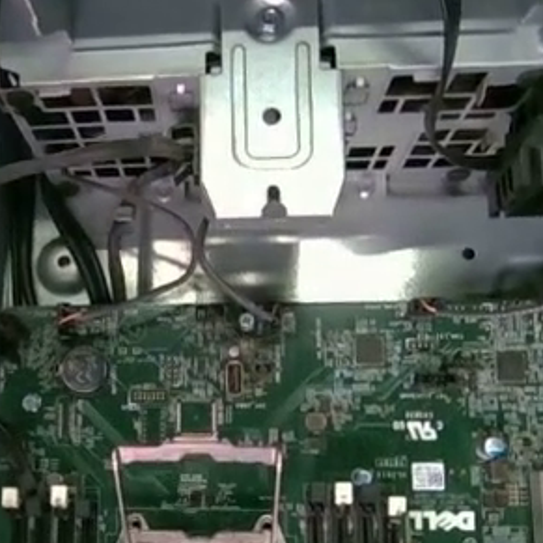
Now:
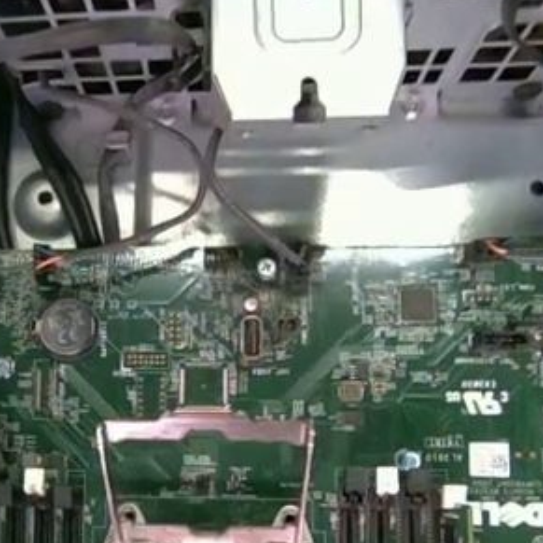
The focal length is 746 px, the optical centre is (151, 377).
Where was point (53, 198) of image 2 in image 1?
[70, 261]
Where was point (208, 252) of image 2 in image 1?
[199, 308]
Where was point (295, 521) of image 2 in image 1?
[271, 527]
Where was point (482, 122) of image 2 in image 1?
[422, 199]
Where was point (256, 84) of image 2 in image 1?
[233, 191]
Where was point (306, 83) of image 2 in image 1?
[271, 189]
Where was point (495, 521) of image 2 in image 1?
[433, 526]
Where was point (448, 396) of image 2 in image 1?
[395, 425]
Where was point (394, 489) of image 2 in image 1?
[349, 500]
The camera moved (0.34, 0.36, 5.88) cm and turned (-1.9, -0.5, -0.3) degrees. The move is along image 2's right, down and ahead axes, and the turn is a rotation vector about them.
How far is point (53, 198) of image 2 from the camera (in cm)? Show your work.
In image 1: (70, 261)
Lens distortion: small
Corrected for the turn = (70, 261) rotated by (1.9, 0.5, 0.3) degrees = (77, 235)
Disparity in y = 235 - 198 = 37 px
Pixels from centre = 235 - 377 = -142 px
Depth = (focal length * move down - pixels from centre * move ahead) / disparity = (746 * 0.36 - (-142) * 5.88) / 37 = (268.56 - (-834.96)) / 37 = 1103.52 / 37 = 29.8 cm
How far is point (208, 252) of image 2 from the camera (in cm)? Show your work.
In image 1: (199, 308)
Lens distortion: small
Corrected for the turn = (199, 308) rotated by (1.9, 0.5, 0.3) degrees = (206, 283)
Disparity in y = 283 - 252 = 31 px
Pixels from centre = 283 - 377 = -94 px
Depth = (focal length * move down - pixels from centre * move ahead) / disparity = (746 * 0.36 - (-94) * 5.88) / 31 = (268.56 - (-552.72)) / 31 = 821.28 / 31 = 26.5 cm
